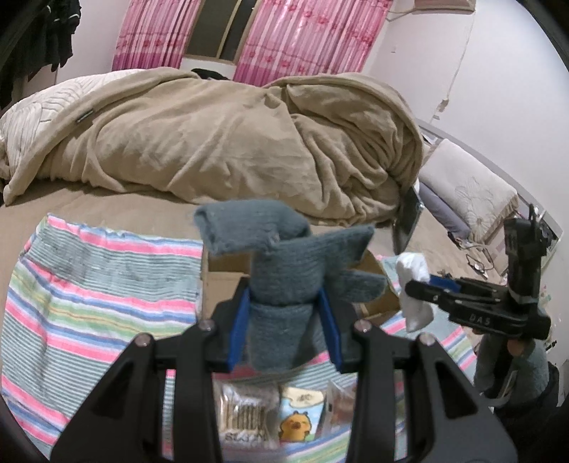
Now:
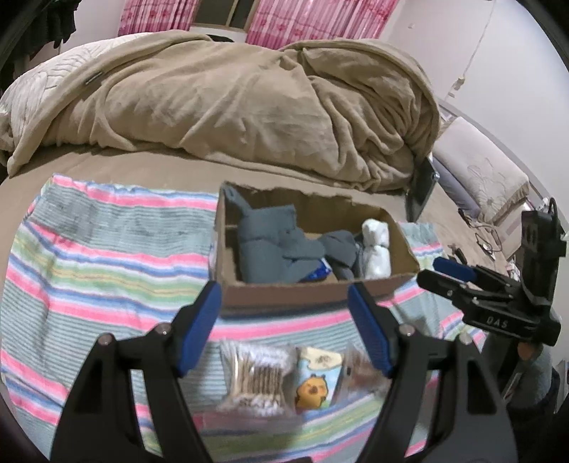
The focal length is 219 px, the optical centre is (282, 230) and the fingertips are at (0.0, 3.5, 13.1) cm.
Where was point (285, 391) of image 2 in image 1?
[269, 426]
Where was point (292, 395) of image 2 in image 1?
[276, 430]
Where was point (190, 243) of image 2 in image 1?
[177, 289]
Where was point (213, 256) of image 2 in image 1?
[199, 303]
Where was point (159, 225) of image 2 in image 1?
[148, 271]
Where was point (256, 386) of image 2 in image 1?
[240, 422]
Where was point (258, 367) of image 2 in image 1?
[242, 405]
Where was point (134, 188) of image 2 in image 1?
[124, 233]
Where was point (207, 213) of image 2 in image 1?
[192, 260]
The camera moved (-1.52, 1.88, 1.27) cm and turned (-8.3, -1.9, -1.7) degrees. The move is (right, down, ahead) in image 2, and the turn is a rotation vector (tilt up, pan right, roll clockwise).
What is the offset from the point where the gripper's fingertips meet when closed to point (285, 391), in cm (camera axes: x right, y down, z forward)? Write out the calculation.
In image 1: (269, 426)
Lens distortion: too large to triangulate
Depth ≈ 15.5 cm
Right of the camera ≈ 0.2 cm
Down from the camera ≈ 14.2 cm
From the fingertips = (right, down, depth) - fingertips = (0.2, 14.2, 15.5) - (0.0, 3.5, 13.1) = (0.2, 10.7, 2.4) cm
Between the fingers? no
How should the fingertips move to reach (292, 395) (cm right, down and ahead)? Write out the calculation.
In image 1: (276, 430)
Lens distortion: too large to triangulate
Depth ≈ 15.5 cm
Right of the camera ≈ 0.9 cm
Down from the camera ≈ 14.8 cm
From the fingertips = (right, down, depth) - fingertips = (0.9, 14.8, 15.5) - (0.0, 3.5, 13.1) = (0.9, 11.3, 2.4) cm
Between the fingers? no
